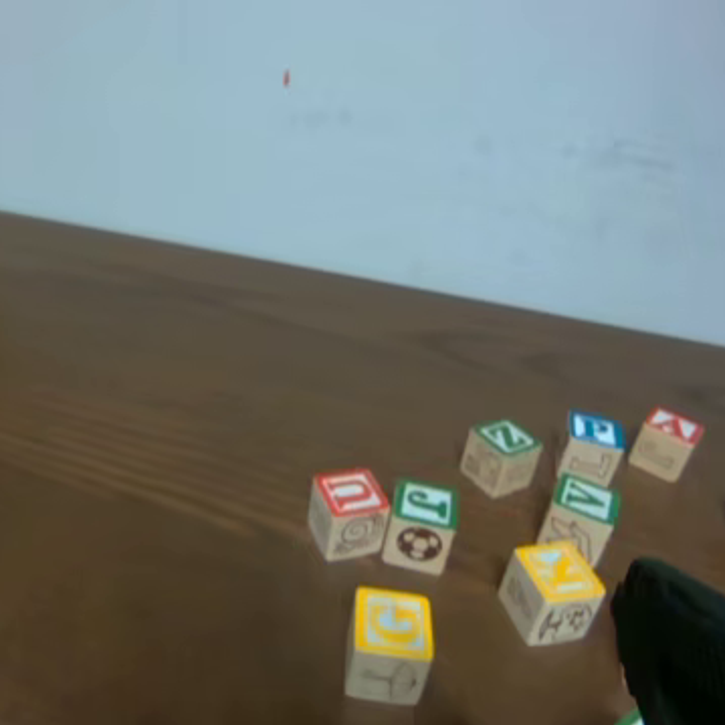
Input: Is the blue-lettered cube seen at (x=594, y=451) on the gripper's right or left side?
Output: right
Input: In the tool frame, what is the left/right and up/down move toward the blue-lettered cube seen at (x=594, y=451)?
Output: right: 17.2 centimetres, down: 13.7 centimetres
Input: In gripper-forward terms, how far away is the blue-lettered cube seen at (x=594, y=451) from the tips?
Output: about 24.4 centimetres
